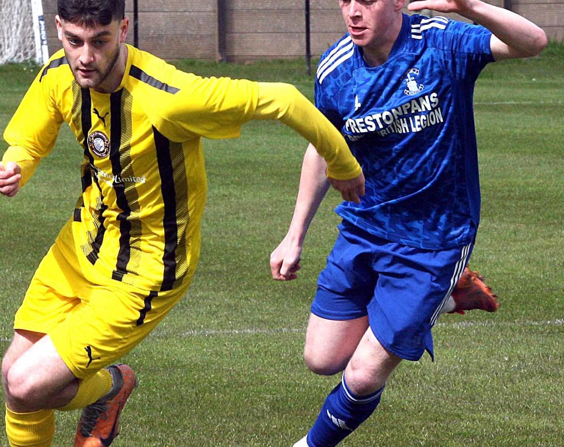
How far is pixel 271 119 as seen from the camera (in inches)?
385

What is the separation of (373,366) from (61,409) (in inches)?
45.2

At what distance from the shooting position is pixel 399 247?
1114 centimetres

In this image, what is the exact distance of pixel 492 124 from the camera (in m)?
34.8

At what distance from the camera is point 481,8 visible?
1042 centimetres

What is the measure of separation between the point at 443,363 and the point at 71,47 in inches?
237

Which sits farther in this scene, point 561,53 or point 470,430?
point 561,53

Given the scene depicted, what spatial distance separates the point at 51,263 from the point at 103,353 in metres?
0.64

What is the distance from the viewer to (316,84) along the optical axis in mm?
11437

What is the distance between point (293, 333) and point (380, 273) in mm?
5683

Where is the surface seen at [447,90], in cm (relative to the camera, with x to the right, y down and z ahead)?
(57, -46, 1097)

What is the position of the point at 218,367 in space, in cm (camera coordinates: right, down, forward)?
(-31, 69, 1528)

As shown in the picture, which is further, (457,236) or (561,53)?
(561,53)

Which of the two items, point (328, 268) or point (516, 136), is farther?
point (516, 136)

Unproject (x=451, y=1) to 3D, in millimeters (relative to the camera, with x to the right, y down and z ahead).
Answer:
(548, -719, 10323)

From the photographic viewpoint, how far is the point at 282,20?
2281 inches

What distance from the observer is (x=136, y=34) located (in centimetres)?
5264

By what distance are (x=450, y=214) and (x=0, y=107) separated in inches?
1170

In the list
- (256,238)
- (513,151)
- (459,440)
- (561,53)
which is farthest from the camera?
(561,53)

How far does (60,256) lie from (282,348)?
17.6ft

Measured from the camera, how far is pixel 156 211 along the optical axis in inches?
411

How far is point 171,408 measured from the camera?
45.0 feet

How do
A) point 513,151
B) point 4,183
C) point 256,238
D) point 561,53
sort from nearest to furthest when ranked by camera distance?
1. point 4,183
2. point 256,238
3. point 513,151
4. point 561,53
